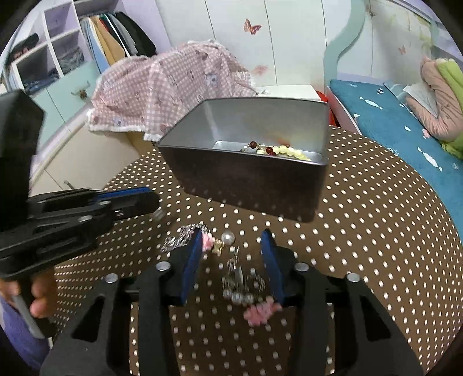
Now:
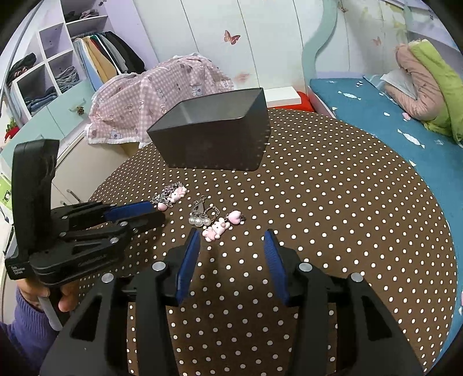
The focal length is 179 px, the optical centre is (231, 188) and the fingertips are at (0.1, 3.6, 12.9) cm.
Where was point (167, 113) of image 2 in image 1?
[186, 116]
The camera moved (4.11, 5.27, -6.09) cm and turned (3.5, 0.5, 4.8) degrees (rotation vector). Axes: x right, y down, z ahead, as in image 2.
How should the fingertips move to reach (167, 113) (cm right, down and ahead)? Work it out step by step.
In image 1: (186, 116)
Lens distortion: too large to triangulate
Estimated depth ≈ 24.3 cm
Right of the camera ≈ -9.7 cm
Down from the camera ≈ -11.4 cm
Offset = (right, down, depth) − fingertips = (-9.7, -11.4, 24.3) − (0.1, 3.6, 12.9) = (-9.8, -15.0, 11.4) cm
If I closed now, would that point be between the fingertips? no
